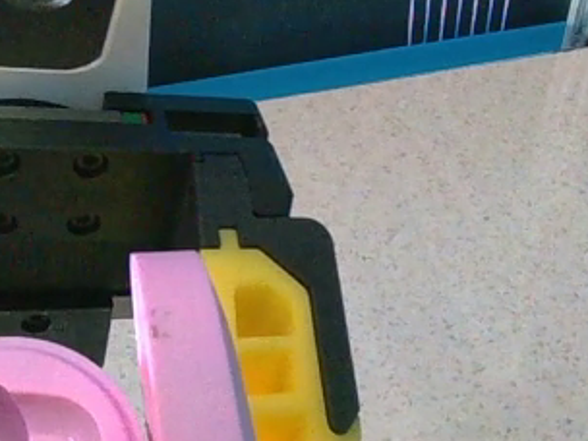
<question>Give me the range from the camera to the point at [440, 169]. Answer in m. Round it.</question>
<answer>around 0.67m</answer>
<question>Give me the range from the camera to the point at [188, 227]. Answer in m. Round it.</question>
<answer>around 0.14m</answer>
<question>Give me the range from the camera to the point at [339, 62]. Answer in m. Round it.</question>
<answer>around 0.82m</answer>
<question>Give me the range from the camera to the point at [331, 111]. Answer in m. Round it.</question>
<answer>around 0.75m</answer>
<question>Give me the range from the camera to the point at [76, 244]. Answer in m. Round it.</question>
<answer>around 0.15m</answer>
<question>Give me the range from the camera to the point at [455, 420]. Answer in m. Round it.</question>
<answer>around 0.49m</answer>
